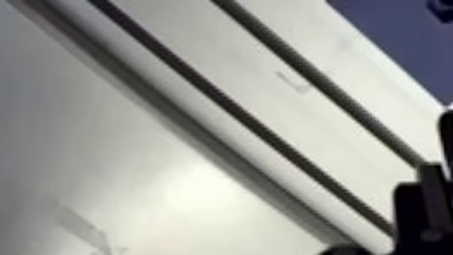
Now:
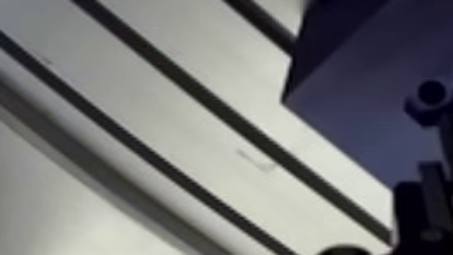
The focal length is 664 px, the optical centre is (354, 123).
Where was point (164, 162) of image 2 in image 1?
[209, 88]
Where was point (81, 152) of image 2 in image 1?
[134, 78]
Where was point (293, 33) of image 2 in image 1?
out of view
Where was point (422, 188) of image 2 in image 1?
on the gripper
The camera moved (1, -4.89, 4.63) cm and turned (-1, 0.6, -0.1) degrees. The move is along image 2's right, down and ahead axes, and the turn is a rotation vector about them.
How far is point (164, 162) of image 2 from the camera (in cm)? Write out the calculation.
In image 1: (209, 88)
Lens distortion: too large to triangulate
Depth by eye ≈ 33.9 cm
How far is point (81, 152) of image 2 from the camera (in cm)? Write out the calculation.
In image 1: (134, 78)
Lens distortion: too large to triangulate
Depth by eye ≈ 32.9 cm
